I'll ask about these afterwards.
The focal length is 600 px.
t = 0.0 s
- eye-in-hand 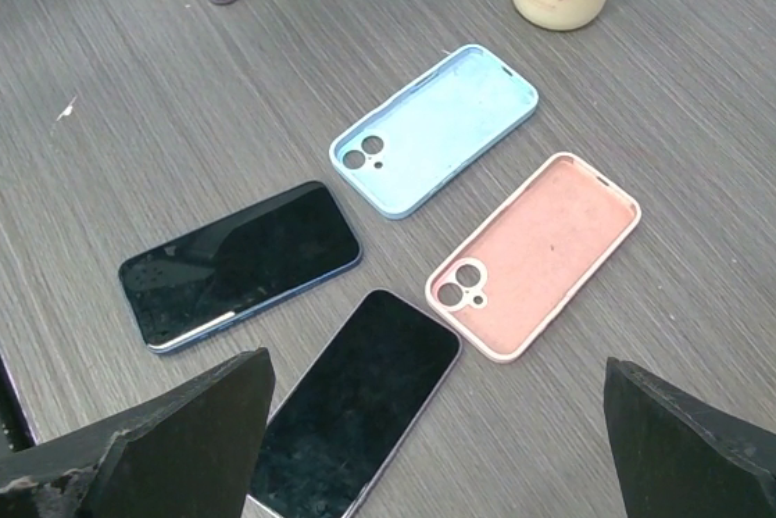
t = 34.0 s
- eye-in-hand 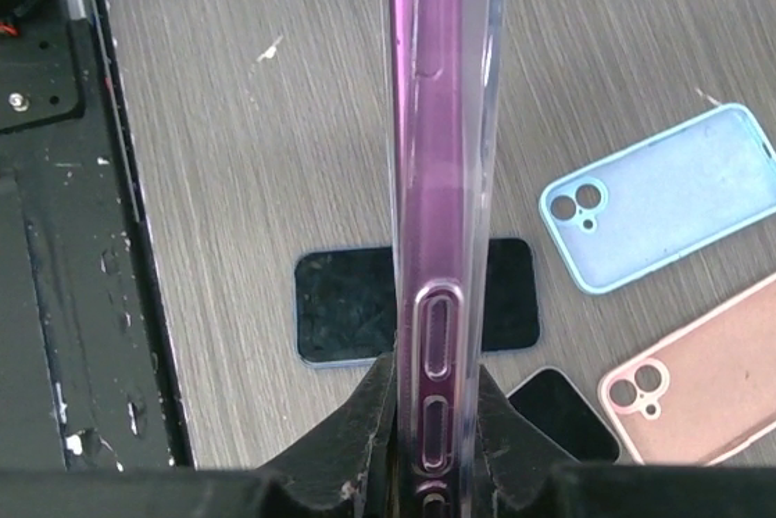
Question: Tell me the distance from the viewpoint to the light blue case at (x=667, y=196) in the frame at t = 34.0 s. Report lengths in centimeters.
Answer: 37.9 cm

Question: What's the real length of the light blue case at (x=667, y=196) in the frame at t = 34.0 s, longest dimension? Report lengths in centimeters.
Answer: 15.6 cm

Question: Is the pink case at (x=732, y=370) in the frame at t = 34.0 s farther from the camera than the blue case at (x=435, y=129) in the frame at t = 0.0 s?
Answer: no

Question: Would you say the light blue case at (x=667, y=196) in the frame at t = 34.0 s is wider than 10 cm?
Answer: no

